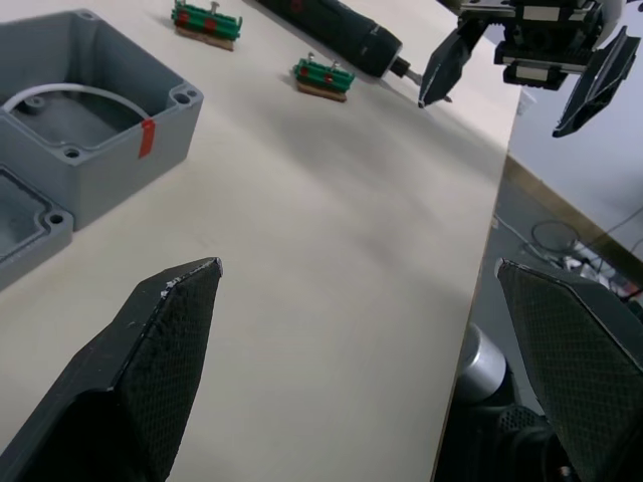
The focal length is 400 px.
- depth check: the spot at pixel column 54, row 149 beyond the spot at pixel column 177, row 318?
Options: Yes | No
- Yes
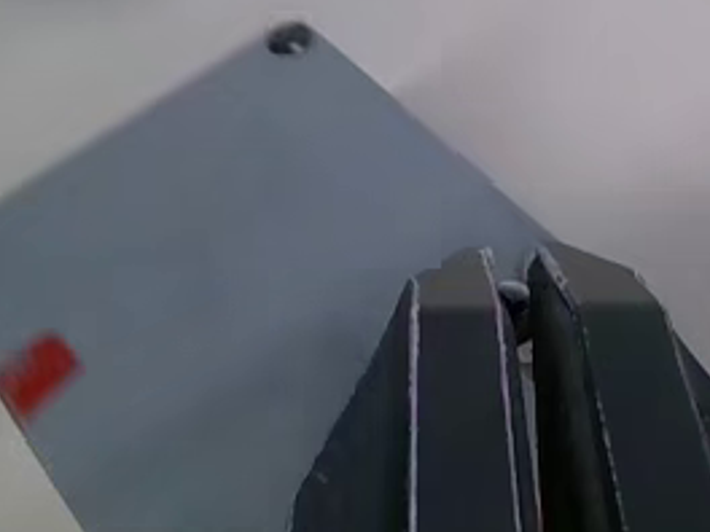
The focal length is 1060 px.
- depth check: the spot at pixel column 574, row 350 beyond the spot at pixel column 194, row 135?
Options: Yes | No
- No
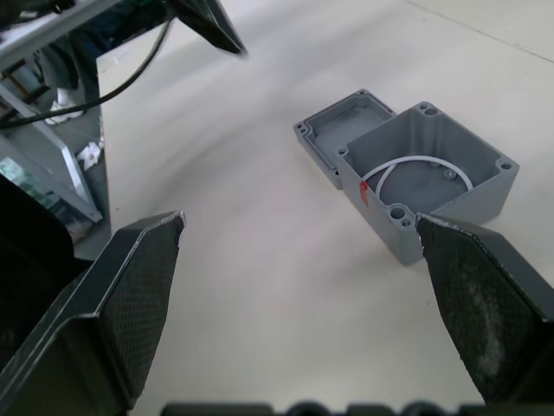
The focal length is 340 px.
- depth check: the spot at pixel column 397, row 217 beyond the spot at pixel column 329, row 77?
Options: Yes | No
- No
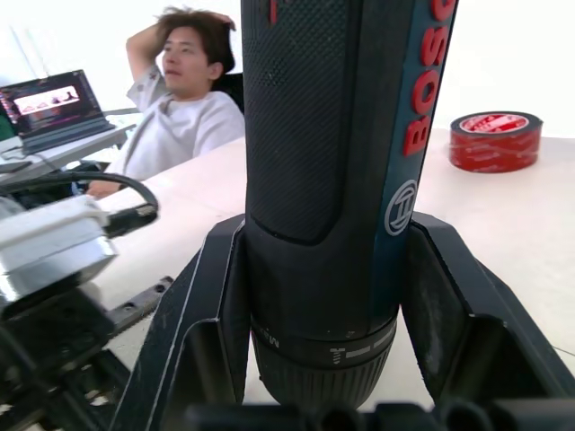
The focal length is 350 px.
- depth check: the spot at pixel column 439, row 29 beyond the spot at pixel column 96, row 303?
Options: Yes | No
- No
